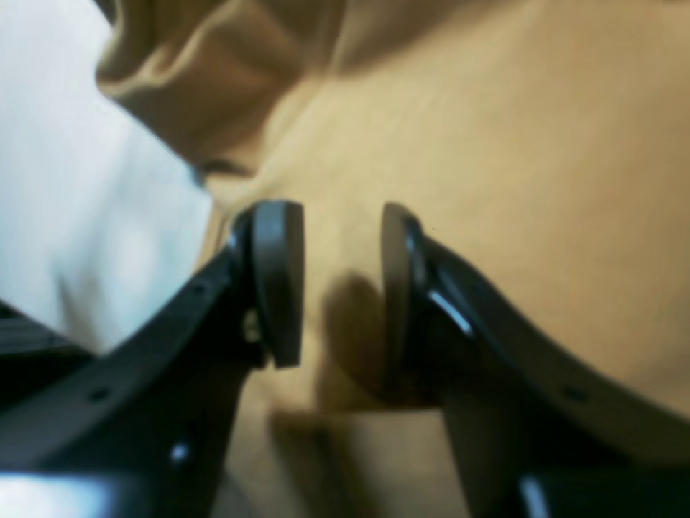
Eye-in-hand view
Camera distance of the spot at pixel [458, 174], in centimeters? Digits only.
13.9
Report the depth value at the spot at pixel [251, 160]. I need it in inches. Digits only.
7.5
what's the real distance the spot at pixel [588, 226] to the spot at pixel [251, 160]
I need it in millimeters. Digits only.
143
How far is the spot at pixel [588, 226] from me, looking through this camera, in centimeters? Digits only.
11.6
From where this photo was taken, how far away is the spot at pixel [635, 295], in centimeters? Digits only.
10.8
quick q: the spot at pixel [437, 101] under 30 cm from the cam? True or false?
True.
